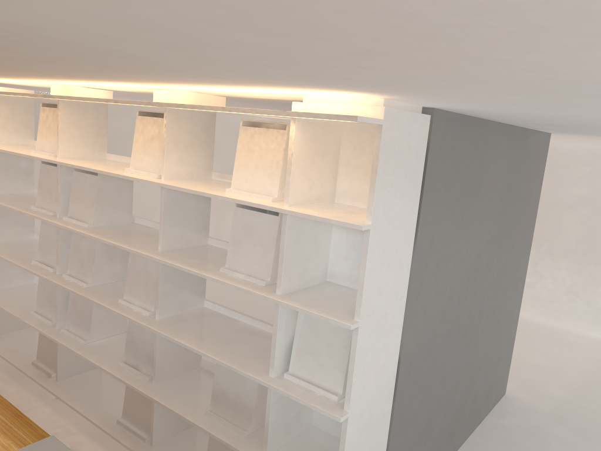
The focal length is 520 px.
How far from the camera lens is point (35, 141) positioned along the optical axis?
11.7 ft

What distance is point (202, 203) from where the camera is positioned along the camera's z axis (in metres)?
2.52

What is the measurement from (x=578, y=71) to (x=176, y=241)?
198 cm

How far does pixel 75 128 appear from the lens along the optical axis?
2885 millimetres

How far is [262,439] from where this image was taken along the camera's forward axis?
214 centimetres

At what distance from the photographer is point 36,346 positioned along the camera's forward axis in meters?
3.50

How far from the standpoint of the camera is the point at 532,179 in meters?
3.18

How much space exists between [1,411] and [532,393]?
3359mm

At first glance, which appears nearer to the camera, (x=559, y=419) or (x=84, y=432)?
(x=84, y=432)

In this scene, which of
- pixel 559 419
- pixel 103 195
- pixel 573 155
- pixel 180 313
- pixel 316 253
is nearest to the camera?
pixel 316 253

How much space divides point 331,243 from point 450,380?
3.48ft

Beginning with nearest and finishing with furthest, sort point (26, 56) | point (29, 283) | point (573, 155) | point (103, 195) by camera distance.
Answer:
point (26, 56)
point (103, 195)
point (29, 283)
point (573, 155)

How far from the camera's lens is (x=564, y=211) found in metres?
5.09

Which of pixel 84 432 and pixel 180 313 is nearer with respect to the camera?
pixel 180 313

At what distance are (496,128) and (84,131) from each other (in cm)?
220

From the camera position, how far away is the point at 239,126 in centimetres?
695

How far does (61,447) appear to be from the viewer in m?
1.70

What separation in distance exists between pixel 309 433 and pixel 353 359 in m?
0.65

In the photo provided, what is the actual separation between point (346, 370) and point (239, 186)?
32.2 inches

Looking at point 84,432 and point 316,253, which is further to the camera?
point 84,432

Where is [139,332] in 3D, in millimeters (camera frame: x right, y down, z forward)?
(-809, 538, 2612)

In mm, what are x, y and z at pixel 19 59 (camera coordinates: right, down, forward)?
(-767, -454, 1421)

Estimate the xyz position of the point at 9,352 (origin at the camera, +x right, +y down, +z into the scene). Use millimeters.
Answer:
(-1892, 825, 3379)
